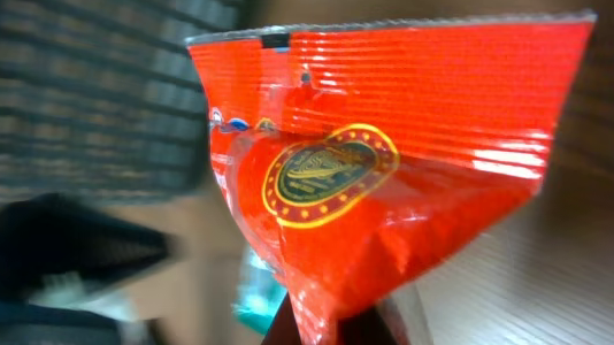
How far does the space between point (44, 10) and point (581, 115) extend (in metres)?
0.43

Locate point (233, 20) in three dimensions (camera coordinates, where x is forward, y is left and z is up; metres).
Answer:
(0.454, 0.088, 0.184)

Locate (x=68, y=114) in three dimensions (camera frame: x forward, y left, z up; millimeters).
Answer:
(387, 244, 59)

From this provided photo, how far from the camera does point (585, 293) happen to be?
0.19m

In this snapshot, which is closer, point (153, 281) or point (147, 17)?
point (147, 17)

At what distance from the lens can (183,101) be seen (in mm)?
453

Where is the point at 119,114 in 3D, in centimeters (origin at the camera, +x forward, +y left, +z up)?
(41.5, 20.6, 6.4)

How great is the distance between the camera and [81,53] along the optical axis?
0.37 metres

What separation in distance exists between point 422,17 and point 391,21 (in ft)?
0.11

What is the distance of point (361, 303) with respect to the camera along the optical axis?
0.06 m

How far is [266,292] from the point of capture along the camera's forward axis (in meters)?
0.39

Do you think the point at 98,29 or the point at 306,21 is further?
the point at 306,21

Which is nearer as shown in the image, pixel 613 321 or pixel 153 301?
pixel 613 321

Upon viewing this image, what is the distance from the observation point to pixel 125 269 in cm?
22.4

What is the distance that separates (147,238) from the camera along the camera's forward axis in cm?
22.1

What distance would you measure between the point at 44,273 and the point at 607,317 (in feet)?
0.97

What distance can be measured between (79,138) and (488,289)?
0.41m

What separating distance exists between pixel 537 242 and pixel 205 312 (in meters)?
0.43

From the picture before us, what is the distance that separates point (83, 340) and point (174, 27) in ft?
1.17

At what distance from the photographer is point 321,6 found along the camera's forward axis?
1.322 feet

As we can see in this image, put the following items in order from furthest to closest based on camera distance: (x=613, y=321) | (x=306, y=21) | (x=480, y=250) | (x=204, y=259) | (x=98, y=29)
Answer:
(x=204, y=259)
(x=306, y=21)
(x=98, y=29)
(x=480, y=250)
(x=613, y=321)

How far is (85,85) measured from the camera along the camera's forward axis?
1.267ft

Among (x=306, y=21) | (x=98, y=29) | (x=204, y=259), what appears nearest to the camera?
(x=98, y=29)
